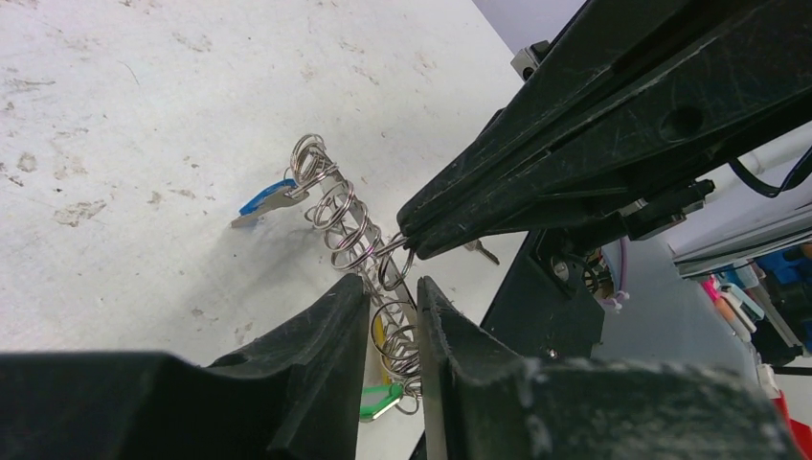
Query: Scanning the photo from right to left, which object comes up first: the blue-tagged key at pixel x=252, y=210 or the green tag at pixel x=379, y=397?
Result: the green tag
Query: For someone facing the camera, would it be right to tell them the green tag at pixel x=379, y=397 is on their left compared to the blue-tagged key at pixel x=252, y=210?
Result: yes
